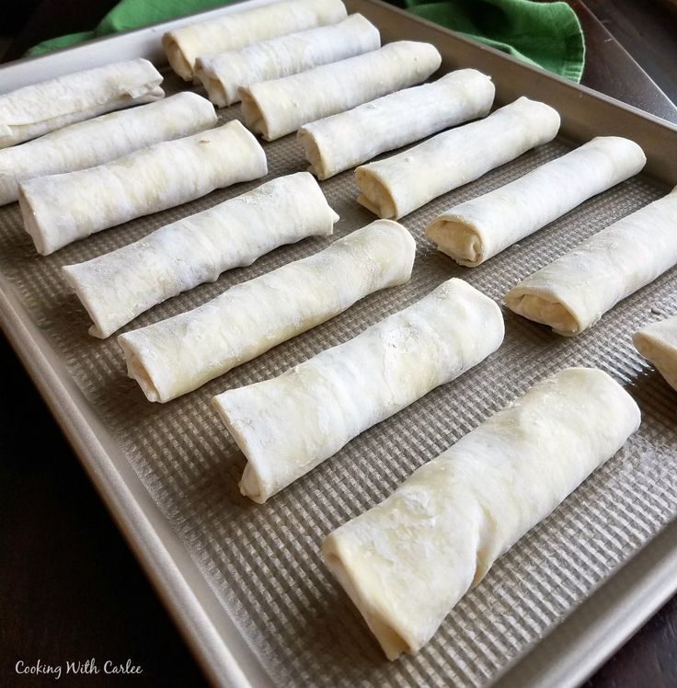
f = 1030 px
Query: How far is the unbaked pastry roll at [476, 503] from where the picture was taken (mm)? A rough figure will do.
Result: ~307 millimeters
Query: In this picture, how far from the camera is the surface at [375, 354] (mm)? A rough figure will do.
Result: ~353 millimeters
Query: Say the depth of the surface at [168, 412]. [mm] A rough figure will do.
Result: ~355 millimeters
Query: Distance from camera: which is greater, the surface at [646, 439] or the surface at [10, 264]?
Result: the surface at [10, 264]
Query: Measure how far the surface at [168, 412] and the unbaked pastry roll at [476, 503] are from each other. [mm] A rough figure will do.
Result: ~113 millimeters
